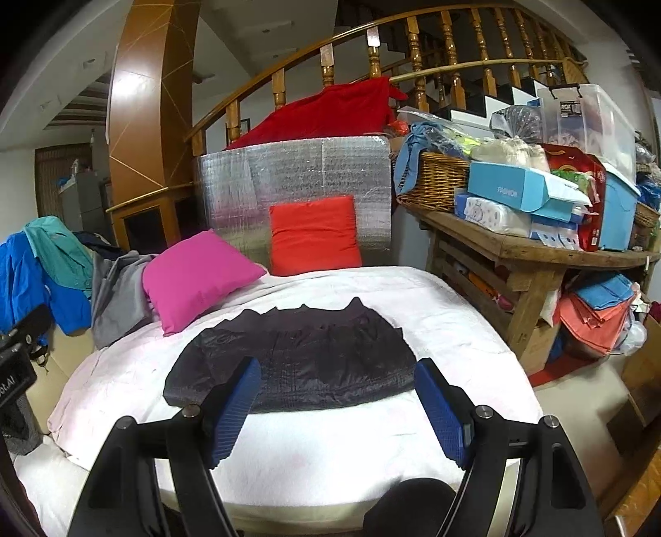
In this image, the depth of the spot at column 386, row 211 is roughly 126.0 cm.
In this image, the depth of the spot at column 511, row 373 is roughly 47.6 cm.
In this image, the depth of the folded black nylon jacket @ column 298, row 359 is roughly 47.9 cm.
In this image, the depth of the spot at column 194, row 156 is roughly 112.9 cm.
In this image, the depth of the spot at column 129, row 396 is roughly 43.9 cm.
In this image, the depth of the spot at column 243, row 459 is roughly 34.6 cm.
